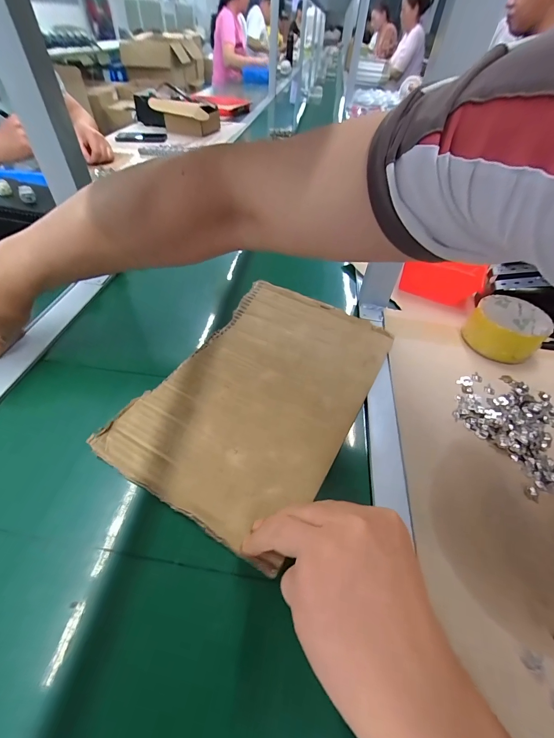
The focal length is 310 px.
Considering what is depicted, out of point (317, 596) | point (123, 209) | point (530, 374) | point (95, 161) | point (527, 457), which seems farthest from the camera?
point (95, 161)

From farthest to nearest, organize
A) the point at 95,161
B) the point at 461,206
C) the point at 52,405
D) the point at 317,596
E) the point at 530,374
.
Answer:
the point at 95,161 > the point at 52,405 > the point at 530,374 > the point at 461,206 > the point at 317,596

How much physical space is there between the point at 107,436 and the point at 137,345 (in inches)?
13.10

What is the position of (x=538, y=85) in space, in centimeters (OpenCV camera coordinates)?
(11.2, -12.2, 13.9)

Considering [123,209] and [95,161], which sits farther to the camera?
[95,161]

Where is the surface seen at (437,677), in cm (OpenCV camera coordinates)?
(7.5, 14.5, 14.2)

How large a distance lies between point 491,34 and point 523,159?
344 millimetres

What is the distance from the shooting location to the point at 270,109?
88.74 inches

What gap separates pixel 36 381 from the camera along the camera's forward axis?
1.509 ft

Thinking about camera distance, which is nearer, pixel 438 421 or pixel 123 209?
pixel 123 209

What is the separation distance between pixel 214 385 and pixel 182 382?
0.036 m

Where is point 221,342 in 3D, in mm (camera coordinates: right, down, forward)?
(-73, -33, 403)

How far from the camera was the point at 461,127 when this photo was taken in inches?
6.25

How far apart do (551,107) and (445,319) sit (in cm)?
35.7

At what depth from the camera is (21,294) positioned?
320mm

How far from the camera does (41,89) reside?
34.1 centimetres

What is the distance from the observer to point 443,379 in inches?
15.06

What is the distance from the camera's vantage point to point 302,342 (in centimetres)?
40.7

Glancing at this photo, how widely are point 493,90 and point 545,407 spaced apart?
0.345 meters

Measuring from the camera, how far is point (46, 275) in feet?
1.022

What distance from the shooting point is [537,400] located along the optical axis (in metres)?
0.370

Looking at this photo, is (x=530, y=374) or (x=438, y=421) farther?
(x=530, y=374)

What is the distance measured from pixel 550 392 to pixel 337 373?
0.257 metres
